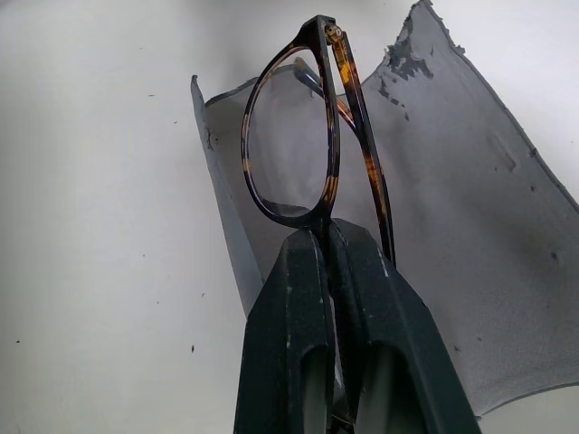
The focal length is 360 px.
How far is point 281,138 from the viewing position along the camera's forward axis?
0.511 feet

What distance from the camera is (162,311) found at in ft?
0.466

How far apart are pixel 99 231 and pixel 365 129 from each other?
0.405ft

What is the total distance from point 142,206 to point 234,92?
2.85 inches

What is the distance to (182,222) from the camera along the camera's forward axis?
156 mm

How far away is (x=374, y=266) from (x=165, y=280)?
10.3 cm

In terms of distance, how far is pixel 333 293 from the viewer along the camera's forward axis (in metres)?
0.075

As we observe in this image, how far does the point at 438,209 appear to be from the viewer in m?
0.149

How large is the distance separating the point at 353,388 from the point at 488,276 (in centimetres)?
9.5

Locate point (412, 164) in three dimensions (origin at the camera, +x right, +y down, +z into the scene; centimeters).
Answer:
(5.5, -2.4, 15.9)

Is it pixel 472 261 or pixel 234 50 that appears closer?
pixel 472 261

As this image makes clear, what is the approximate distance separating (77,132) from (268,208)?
0.114 m

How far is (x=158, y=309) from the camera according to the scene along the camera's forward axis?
142 millimetres

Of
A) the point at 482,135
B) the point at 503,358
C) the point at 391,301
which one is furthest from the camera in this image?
the point at 482,135

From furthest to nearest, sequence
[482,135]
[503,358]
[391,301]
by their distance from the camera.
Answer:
[482,135], [503,358], [391,301]

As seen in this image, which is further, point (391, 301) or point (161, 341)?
point (161, 341)

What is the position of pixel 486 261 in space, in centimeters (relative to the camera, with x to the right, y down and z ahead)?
(7.6, 1.7, 13.7)

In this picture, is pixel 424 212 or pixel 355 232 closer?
pixel 355 232

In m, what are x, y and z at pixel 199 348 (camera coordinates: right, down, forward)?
(-0.033, 0.050, 0.135)

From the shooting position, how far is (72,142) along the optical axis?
0.592 ft

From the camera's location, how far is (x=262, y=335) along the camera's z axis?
0.062 meters

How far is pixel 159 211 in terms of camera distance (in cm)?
15.9
